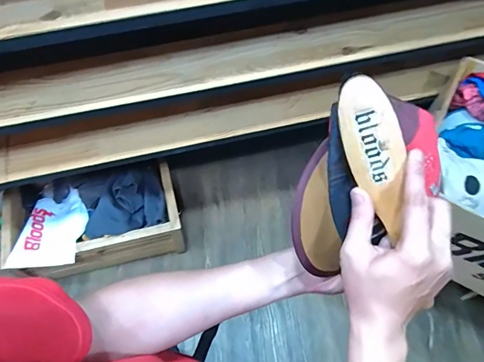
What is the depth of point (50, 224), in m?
1.361
